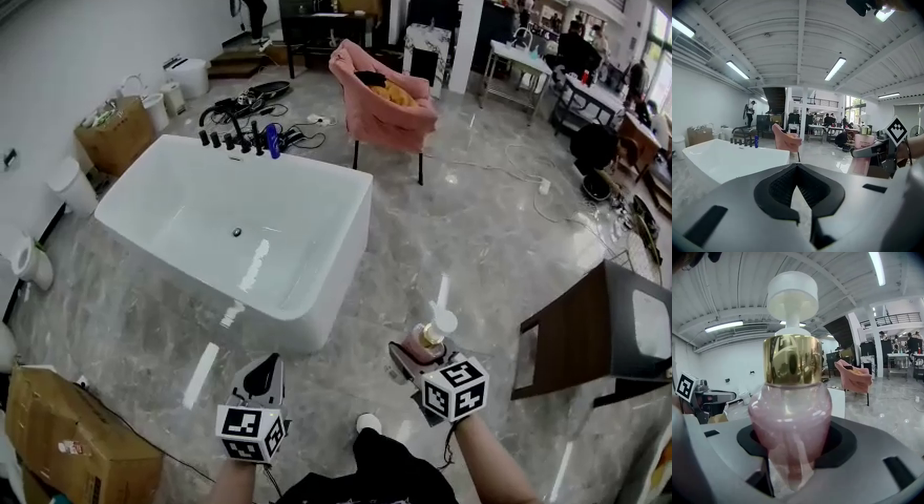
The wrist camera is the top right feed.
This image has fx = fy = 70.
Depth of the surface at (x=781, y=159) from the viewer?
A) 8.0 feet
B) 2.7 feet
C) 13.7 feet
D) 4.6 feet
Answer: B) 2.7 feet
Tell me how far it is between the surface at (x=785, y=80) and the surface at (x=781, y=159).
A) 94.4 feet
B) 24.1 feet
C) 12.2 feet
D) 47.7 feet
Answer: C) 12.2 feet
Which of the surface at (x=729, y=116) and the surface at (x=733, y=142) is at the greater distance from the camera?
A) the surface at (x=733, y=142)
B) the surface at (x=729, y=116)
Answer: B) the surface at (x=729, y=116)
